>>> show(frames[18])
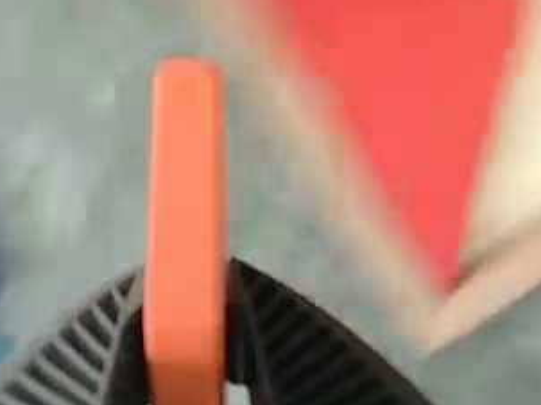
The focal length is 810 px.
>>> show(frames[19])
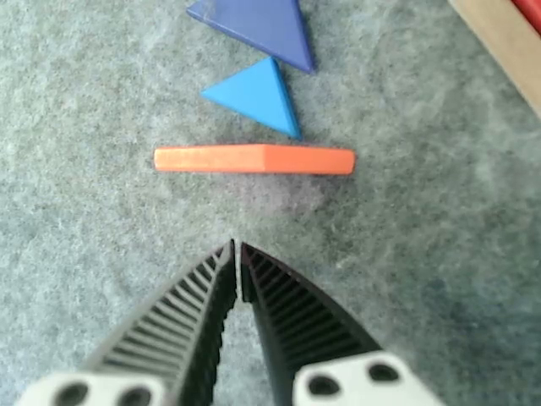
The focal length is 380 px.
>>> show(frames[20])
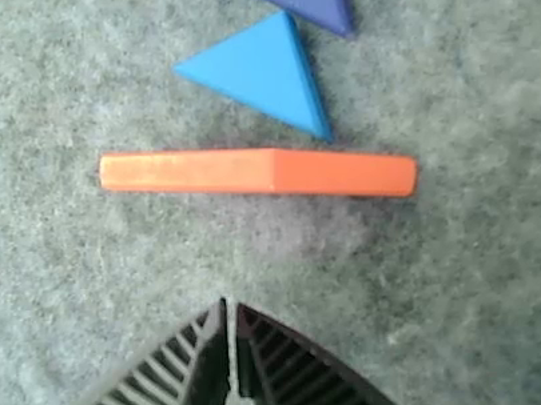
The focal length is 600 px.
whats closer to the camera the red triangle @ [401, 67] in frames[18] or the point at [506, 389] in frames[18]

the red triangle @ [401, 67] in frames[18]

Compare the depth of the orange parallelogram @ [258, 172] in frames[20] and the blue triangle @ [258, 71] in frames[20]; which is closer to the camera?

the orange parallelogram

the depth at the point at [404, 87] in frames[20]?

around 162 mm

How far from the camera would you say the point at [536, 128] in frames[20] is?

around 149 mm

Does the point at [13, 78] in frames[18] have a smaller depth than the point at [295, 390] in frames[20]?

no

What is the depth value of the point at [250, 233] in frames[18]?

around 180 mm

